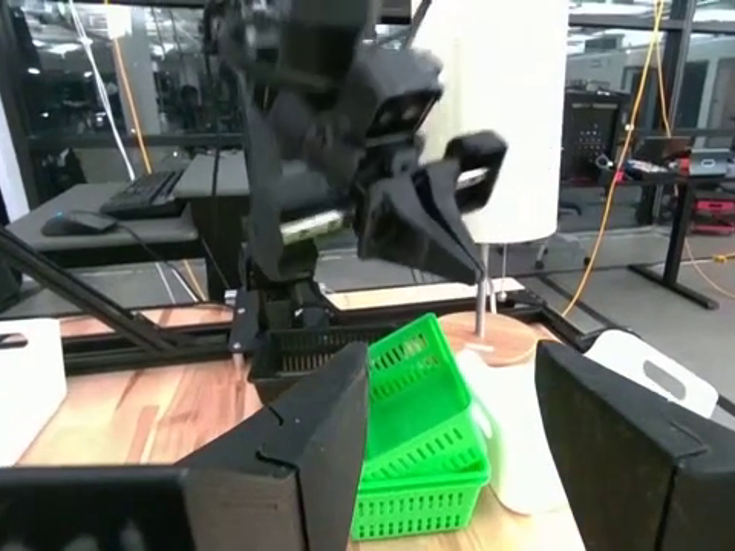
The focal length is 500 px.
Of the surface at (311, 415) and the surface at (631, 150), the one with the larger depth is the surface at (631, 150).
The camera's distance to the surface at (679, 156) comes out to 2.48 m.
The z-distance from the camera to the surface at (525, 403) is 0.41 m.
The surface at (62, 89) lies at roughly 3.15 m from the camera.
